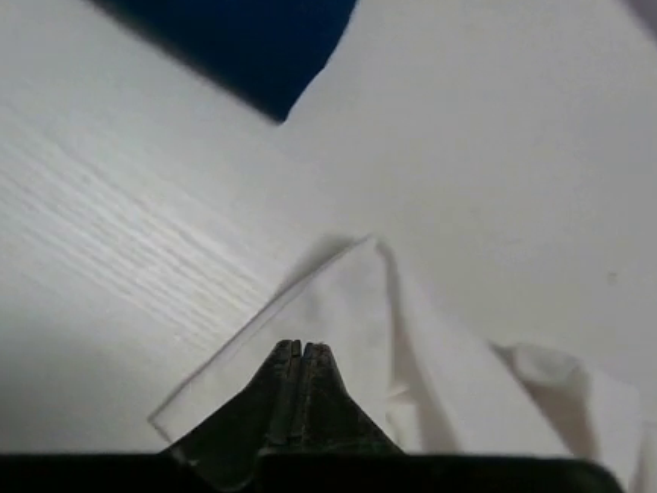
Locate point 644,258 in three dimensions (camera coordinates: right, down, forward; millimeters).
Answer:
(224, 9, 422)

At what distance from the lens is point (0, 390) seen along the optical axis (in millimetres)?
235

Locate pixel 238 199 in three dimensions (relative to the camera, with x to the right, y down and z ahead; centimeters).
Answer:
(-4.3, -2.2, 28.8)

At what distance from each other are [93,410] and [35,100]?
0.133m

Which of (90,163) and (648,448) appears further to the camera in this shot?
(648,448)

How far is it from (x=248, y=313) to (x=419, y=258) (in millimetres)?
104

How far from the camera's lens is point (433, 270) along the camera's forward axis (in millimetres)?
337

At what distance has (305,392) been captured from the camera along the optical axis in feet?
0.343

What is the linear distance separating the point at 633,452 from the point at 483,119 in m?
0.213

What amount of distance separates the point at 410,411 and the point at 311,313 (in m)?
0.076

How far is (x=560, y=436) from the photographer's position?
0.326 meters

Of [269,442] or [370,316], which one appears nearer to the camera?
[269,442]

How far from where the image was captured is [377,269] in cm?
31.9

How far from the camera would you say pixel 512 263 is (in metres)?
0.364

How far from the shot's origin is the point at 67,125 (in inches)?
10.08

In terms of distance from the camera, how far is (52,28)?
0.257 metres

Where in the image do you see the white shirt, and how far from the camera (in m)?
(458, 375), 0.314 m

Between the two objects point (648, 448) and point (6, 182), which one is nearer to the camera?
point (6, 182)
